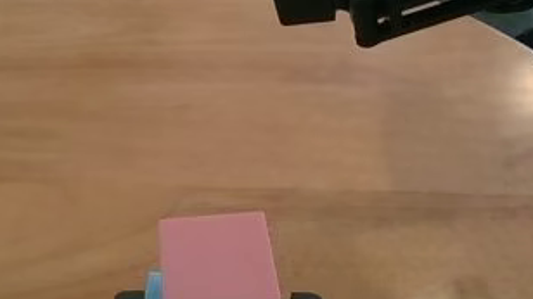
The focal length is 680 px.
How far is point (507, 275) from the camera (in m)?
0.276
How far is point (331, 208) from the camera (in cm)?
30.5
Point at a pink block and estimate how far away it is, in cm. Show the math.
Pixel: (215, 258)
Endpoints: (164, 293), (278, 284)
Apparent size = sqrt((278 - 164)^2 + (293 - 284)^2) = 114 px
Physical size ≈ 2.9 cm
Distance = focal length * physical size / apparent size = 680 * 2.9 / 114 = 17.3 cm
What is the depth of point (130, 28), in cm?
41.1
